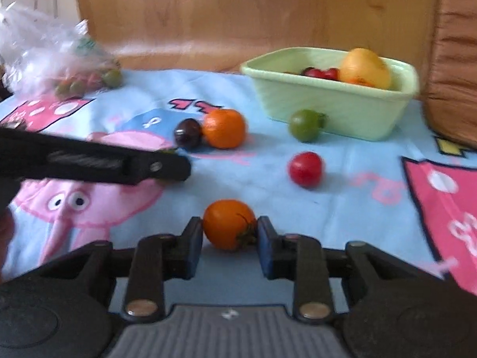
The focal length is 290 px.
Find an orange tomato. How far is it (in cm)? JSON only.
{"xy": [229, 225], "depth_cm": 13.6}
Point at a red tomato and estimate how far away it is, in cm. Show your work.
Pixel: (306, 169)
Edge pixels: (288, 163), (323, 175)
Size in pixels = √((323 - 288)² + (175 - 163)²) = 37 px
Actual size ≈ 2.6 cm
Distance = focal length · actual size / size in pixels = 290 · 2.6 / 37 = 20.4 cm
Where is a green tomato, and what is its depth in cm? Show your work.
Pixel: (305, 125)
Edge pixels: (289, 120), (321, 131)
Size in pixels = √((321 - 289)² + (131 - 120)²) = 34 px
Actual size ≈ 2.9 cm
Distance = focal length · actual size / size in pixels = 290 · 2.9 / 34 = 24.7 cm
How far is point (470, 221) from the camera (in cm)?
14.4
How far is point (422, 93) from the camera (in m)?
0.340
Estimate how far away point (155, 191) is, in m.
0.209
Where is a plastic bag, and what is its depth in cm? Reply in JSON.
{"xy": [54, 59], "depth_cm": 40.3}
